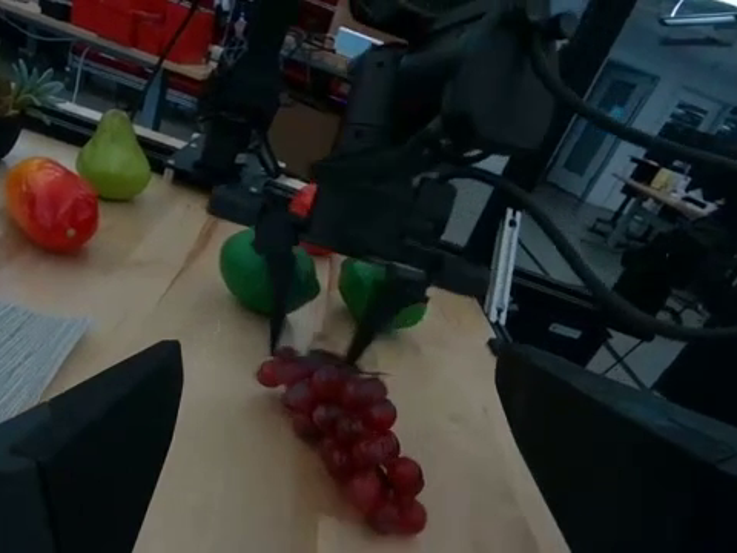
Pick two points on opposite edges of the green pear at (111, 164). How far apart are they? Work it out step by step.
True size ≈ 7.7 cm
Edges: (97, 129), (126, 199)
Size in the image = √((126 - 97)² + (199 - 129)²) = 76 px
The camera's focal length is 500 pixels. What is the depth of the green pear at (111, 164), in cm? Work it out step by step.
Depth = focal length × true size / size in the image = 500 × 7.7 / 76 = 50.7 cm
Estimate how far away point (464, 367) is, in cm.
46.5
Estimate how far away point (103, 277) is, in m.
0.396
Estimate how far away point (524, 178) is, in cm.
60.8
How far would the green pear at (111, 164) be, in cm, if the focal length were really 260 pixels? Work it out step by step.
Depth = focal length × true size / size in the image = 260 × 7.7 / 76 = 26.3 cm
